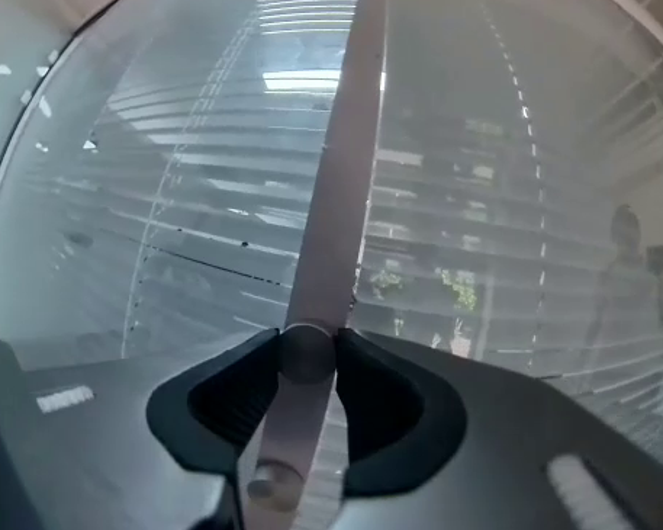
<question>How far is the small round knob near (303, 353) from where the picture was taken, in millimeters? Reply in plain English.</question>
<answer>The small round knob near (303, 353) sits about 106 mm away.</answer>
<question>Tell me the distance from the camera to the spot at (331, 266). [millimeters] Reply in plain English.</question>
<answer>About 109 mm.</answer>
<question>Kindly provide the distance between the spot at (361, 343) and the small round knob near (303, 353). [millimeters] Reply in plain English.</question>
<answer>Just about 31 mm.</answer>
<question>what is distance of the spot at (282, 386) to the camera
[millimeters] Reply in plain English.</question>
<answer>Approximately 109 mm.</answer>
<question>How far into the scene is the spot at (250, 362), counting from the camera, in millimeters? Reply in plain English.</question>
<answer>84 mm from the camera.</answer>
